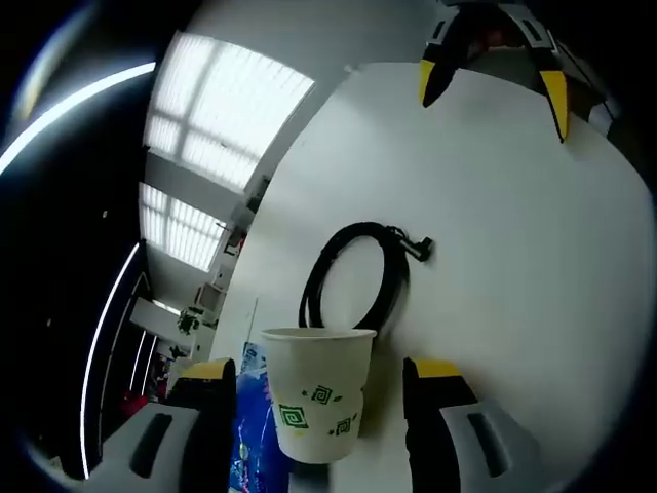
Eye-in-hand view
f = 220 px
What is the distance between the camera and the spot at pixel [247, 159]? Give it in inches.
87.5 inches

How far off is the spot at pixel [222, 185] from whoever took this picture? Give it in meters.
2.497 meters

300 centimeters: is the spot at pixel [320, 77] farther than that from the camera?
no

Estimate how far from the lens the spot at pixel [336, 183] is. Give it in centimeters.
37.8 centimeters

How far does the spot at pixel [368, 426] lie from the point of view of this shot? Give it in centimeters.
12.7 centimeters

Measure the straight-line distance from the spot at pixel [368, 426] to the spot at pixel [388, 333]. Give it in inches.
3.0 inches

